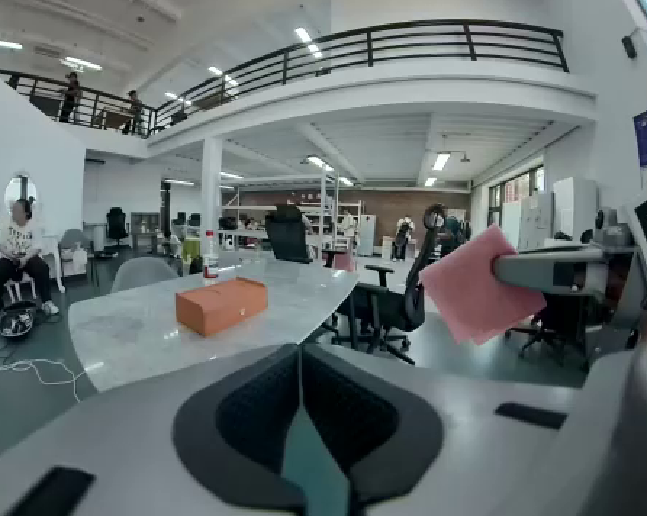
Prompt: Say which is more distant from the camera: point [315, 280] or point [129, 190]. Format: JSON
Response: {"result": "point [129, 190]"}

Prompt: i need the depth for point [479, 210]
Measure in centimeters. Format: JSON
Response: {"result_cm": 483}

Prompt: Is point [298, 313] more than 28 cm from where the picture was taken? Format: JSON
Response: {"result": true}

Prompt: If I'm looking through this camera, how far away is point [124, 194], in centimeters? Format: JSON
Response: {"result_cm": 399}

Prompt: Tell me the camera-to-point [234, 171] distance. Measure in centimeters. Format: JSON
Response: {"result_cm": 509}

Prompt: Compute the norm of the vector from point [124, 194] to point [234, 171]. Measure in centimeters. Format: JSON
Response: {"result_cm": 294}

